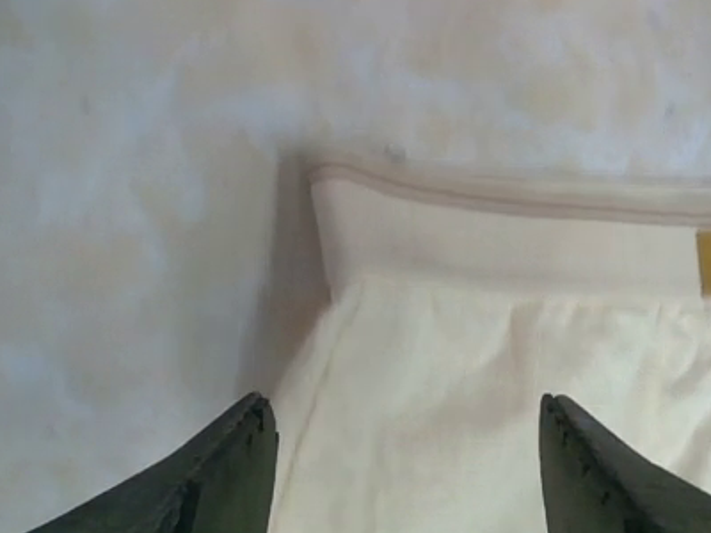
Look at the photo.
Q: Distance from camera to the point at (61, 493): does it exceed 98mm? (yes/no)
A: Yes.
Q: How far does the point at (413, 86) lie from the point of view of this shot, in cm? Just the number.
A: 22.4
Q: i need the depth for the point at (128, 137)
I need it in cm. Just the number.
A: 19.8
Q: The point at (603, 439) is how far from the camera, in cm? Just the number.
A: 11.3
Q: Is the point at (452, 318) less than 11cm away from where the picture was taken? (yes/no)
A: No.
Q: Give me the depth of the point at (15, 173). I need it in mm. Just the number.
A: 190
